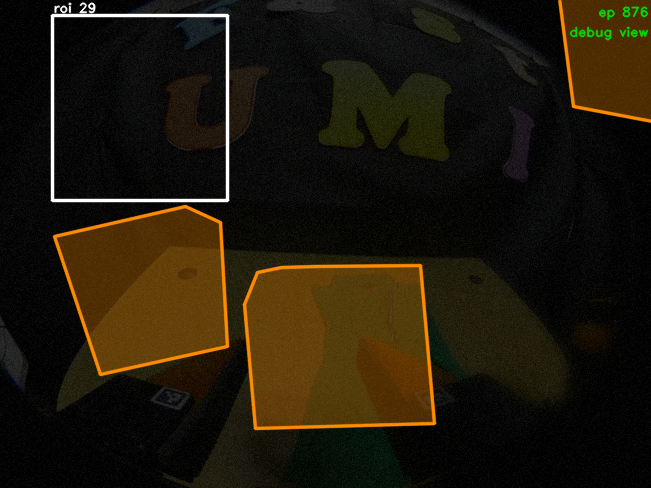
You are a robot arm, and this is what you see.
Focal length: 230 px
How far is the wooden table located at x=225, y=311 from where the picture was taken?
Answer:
Estimated at 389 millimeters.
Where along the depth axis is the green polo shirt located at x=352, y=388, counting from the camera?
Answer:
Approximately 255 millimeters.
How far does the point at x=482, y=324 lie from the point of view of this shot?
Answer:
The camera is 389 millimeters from the point at x=482, y=324.
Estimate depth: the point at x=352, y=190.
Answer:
Roughly 573 millimeters.
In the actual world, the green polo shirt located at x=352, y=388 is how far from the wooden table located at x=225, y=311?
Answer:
Estimated: 280 millimeters.
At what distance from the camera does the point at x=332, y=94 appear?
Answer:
Its depth is about 463 millimeters.
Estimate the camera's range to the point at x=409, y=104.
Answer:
About 470 millimeters.
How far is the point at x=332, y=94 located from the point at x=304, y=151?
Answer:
Roughly 196 millimeters.
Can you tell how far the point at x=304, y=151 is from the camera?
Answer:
It's 523 millimeters away.
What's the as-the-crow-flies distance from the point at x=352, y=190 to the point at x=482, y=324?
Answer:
Estimated: 489 millimeters.
